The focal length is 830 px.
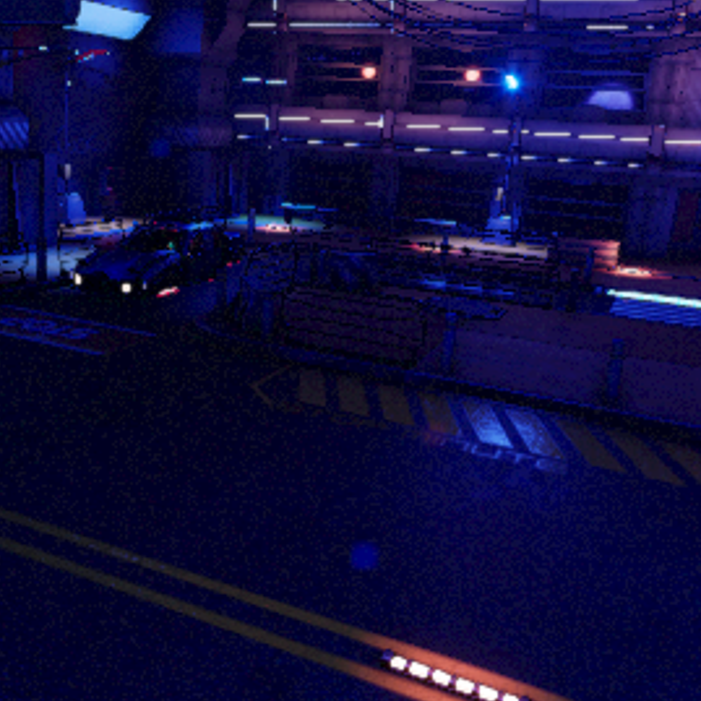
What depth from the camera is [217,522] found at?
930 centimetres

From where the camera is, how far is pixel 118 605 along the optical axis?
24.7 feet

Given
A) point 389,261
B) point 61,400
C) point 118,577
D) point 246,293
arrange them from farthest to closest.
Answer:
point 389,261, point 246,293, point 61,400, point 118,577

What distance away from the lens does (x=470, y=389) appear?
14715 mm

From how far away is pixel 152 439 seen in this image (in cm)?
1138

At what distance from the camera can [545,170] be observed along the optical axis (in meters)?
33.0

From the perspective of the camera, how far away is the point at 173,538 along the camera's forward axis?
884 cm

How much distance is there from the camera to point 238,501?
9854 millimetres

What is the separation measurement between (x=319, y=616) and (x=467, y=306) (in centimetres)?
1357

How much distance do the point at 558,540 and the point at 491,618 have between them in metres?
2.02

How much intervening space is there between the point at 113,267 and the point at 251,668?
1277 centimetres

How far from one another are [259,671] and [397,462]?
4.92 m

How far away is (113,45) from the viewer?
3160cm

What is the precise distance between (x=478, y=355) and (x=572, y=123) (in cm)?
1791

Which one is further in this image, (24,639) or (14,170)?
(14,170)

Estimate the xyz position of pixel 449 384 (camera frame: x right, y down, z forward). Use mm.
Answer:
(1618, 563, 14818)

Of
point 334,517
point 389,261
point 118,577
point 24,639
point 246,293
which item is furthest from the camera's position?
point 389,261

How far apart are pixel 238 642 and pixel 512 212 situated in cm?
2831

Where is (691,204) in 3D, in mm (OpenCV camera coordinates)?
(12325, -5451, 32446)

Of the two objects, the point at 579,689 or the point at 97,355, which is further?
the point at 97,355

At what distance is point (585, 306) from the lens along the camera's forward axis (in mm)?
23355

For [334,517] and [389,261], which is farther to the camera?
[389,261]

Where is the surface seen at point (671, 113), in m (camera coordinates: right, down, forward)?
(11.03, -8.40, 30.73)
